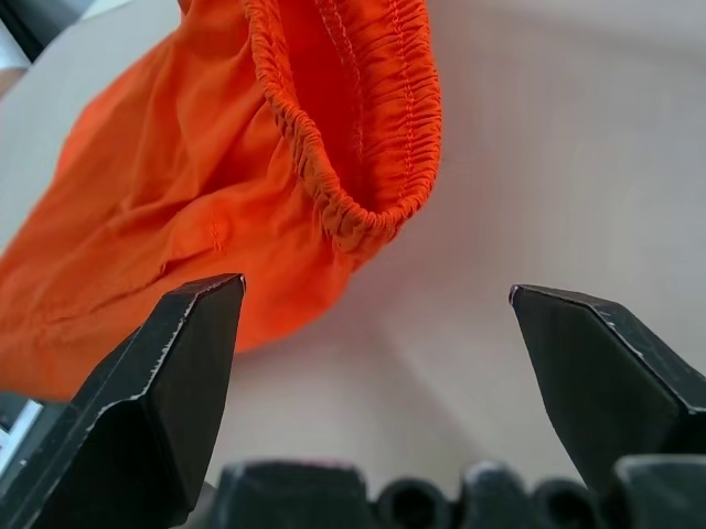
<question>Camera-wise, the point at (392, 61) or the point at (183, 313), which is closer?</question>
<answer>point at (183, 313)</answer>
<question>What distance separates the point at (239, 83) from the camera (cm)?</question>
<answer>22.6</answer>
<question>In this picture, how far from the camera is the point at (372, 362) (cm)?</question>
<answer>14.9</answer>
